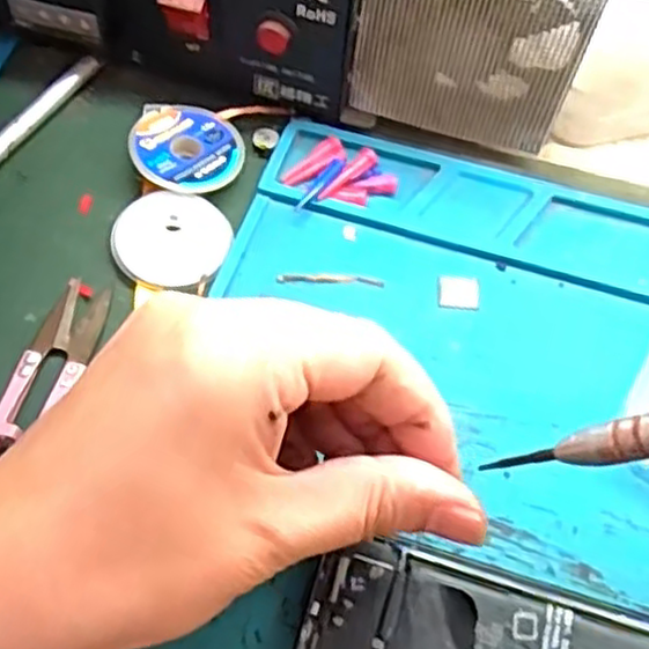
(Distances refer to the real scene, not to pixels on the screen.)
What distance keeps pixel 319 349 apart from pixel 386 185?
5.83 inches

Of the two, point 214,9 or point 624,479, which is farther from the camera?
point 214,9

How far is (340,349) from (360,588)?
8.6cm

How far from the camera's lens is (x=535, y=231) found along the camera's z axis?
1.036 feet

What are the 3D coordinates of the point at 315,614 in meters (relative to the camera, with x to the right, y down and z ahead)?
(-0.003, 0.082, 0.238)

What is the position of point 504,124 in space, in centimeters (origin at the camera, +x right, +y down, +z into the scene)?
(7.1, -7.9, 32.6)

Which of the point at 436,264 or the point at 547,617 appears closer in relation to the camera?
the point at 547,617

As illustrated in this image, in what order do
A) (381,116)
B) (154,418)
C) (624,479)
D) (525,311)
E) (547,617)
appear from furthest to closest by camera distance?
(381,116) → (525,311) → (624,479) → (547,617) → (154,418)

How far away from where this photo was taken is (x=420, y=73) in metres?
0.32

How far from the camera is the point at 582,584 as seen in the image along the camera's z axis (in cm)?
25.4

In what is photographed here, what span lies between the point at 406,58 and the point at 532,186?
70mm

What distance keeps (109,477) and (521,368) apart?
0.16 meters

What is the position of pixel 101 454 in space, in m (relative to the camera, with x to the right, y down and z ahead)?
(-0.048, 0.028, 0.176)

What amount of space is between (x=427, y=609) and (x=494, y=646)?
0.02 metres

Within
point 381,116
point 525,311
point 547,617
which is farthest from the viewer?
point 381,116

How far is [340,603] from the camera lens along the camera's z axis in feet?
0.79

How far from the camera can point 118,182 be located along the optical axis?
0.32m

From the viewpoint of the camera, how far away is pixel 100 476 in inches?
6.85

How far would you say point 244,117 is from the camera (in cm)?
33.5

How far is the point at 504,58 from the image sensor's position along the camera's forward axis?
30.3cm

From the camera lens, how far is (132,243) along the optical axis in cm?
30.2

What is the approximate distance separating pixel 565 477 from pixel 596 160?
0.469ft

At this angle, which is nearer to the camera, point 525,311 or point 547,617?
point 547,617
